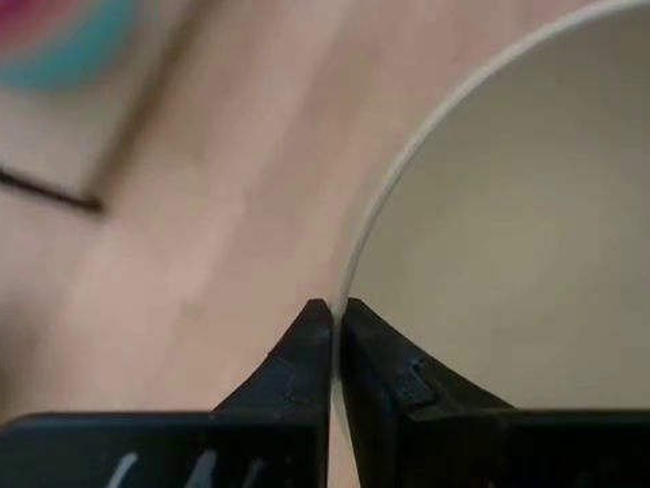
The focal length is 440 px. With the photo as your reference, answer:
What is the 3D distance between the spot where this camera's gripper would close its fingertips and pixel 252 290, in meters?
0.235

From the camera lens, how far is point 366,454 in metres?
0.080

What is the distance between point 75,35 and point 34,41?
0.024m

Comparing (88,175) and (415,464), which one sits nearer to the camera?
(415,464)

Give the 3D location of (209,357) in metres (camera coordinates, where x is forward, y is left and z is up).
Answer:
(0.329, 0.089, -0.086)

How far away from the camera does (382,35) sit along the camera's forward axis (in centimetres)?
36.6

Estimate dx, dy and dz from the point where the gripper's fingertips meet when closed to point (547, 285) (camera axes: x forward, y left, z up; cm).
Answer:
(4.7, -7.4, 0.6)

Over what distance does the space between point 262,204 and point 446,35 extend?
20.6cm

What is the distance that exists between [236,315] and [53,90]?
0.696ft

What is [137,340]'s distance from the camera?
1.077 ft

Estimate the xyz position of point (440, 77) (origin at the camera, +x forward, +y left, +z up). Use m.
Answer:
(0.364, -0.094, 0.135)

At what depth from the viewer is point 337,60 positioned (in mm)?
363

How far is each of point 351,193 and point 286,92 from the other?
9.9 cm

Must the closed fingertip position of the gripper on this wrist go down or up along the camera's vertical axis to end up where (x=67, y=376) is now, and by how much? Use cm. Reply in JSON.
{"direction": "down", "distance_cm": 8.1}

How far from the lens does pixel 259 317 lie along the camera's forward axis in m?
0.334

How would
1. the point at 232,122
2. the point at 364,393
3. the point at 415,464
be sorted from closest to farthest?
1. the point at 415,464
2. the point at 364,393
3. the point at 232,122

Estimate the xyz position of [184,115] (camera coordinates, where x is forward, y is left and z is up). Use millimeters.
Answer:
(352, 115, 104)

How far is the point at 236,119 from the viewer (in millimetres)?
353

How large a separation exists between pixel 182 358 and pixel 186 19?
0.874ft

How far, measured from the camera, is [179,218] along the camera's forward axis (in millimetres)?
341

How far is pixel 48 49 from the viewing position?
230mm

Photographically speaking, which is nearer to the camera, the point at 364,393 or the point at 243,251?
the point at 364,393

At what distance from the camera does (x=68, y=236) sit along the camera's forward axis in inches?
13.22

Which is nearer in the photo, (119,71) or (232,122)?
(119,71)

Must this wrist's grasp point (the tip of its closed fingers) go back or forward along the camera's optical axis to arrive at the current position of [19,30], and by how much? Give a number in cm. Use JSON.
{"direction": "forward", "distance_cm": 9.8}

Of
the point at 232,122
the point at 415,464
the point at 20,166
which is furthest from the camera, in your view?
the point at 232,122

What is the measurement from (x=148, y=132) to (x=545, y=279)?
12.23 inches
